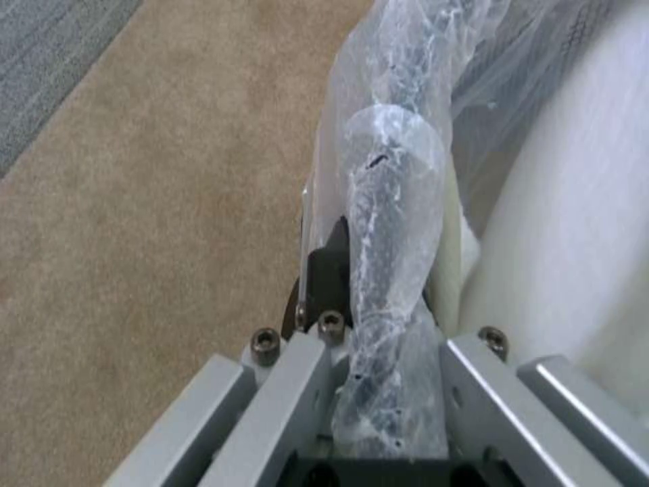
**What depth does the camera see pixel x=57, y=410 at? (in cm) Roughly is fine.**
34 centimetres.

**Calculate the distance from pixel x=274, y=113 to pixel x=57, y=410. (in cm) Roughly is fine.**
41 centimetres.

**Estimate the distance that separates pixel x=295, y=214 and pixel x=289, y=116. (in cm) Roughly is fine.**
15 centimetres.

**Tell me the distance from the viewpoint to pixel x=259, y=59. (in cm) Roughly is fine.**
60 centimetres.

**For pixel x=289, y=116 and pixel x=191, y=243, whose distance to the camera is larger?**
Pixel x=289, y=116.

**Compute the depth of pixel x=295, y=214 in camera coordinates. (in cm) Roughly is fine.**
49 centimetres.

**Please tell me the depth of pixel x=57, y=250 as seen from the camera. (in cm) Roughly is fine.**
40 centimetres.

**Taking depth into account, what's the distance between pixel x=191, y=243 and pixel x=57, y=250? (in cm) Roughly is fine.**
16 centimetres.

